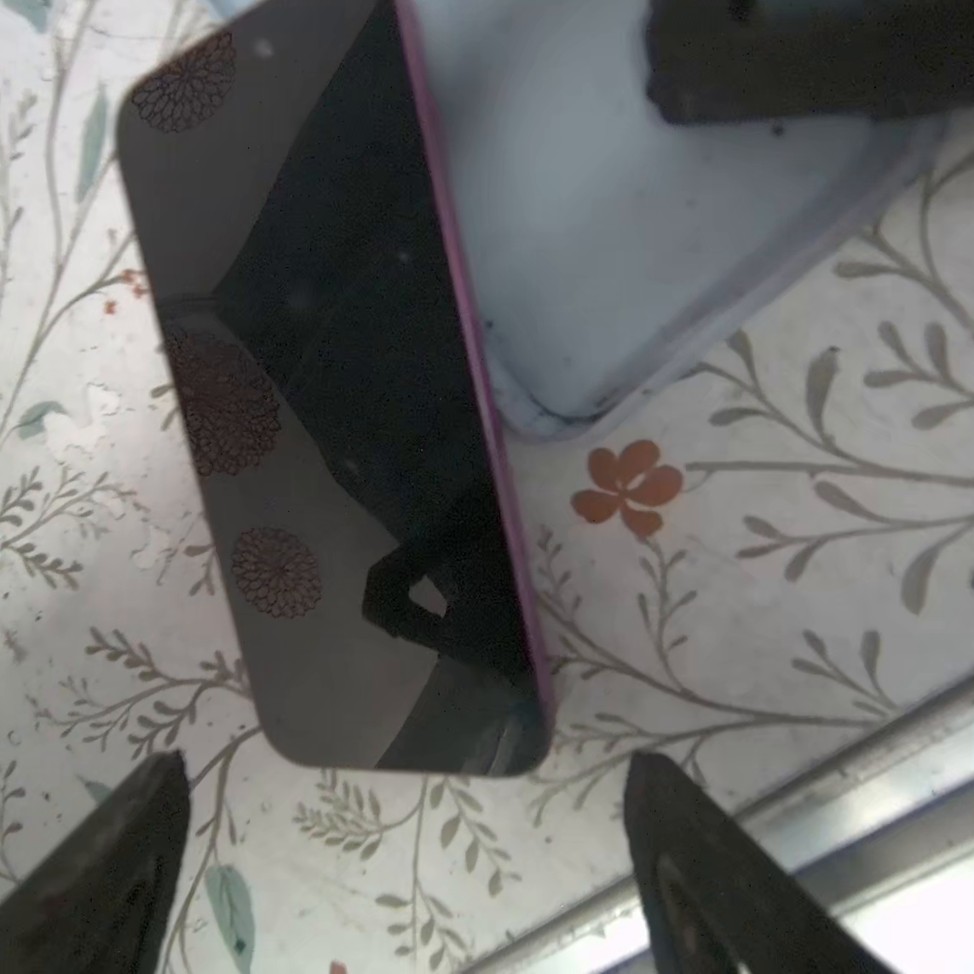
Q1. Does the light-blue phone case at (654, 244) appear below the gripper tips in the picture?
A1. no

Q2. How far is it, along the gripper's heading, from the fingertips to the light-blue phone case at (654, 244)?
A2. 0.046 m

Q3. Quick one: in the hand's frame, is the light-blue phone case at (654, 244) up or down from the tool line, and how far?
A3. 0.074 m up

